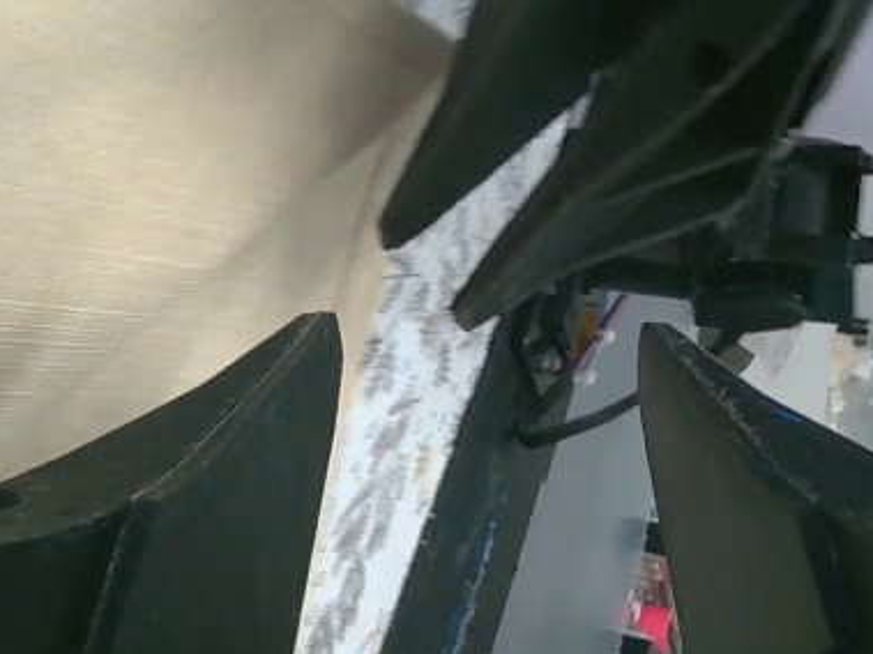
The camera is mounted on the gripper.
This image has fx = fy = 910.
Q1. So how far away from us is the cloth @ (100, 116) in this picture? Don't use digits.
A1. Seventeen centimetres.

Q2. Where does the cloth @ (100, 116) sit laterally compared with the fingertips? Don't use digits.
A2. Left by seven centimetres.

